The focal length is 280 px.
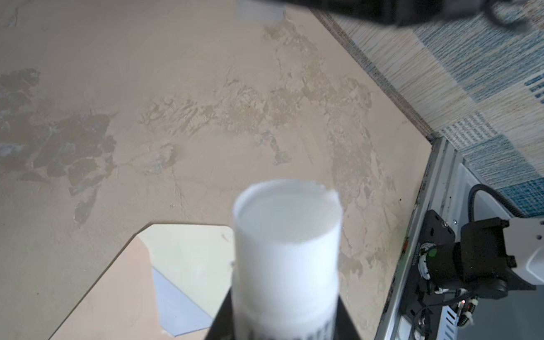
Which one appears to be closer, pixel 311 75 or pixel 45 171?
pixel 45 171

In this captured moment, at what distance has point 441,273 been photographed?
1.401ft

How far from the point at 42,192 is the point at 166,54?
8.52 inches

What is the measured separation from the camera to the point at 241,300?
6.4cm

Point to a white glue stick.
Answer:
(285, 266)

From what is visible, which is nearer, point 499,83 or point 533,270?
point 533,270

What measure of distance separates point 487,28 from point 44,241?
0.697m

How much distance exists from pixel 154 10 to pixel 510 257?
0.573 metres

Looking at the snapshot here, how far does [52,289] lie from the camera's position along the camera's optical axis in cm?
27.1

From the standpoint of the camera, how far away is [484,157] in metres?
0.622

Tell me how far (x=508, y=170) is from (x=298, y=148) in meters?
0.521

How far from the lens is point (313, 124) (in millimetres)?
471

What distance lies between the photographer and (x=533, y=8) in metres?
0.413

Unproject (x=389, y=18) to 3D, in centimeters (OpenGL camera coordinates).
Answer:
(5.3, 6.4, -11.7)

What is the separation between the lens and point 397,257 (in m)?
0.462

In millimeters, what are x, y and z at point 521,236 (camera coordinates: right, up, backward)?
(309, -75, -341)

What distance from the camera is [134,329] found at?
0.288 m

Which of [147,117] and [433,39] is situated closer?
[147,117]
